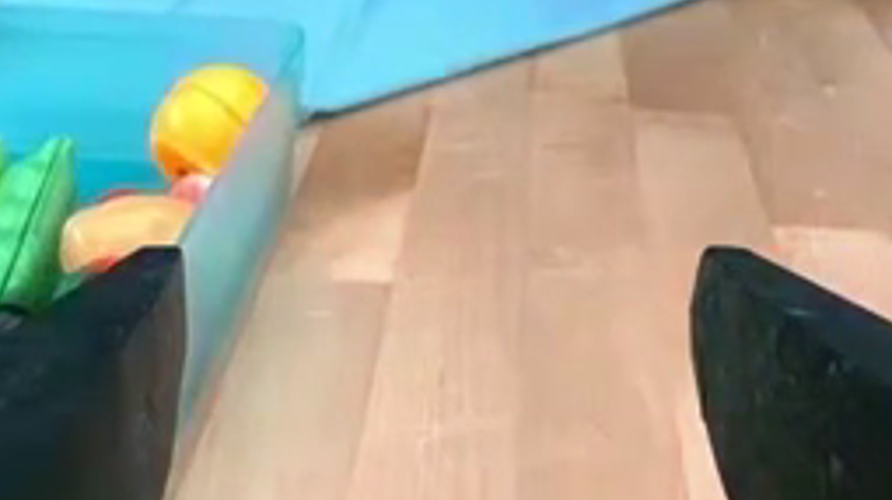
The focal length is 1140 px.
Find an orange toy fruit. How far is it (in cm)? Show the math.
Pixel: (218, 92)
Edge pixels: (168, 173), (232, 68)
Size in pixels = sqrt((232 - 168)**2 + (173 - 68)**2) = 123 px
True size ~ 4.7 cm
Distance = focal length * true size / size in pixels = 1140 * 4.7 / 123 = 43.6 cm
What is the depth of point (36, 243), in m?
0.38
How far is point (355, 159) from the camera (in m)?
0.50
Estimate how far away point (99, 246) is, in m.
0.37
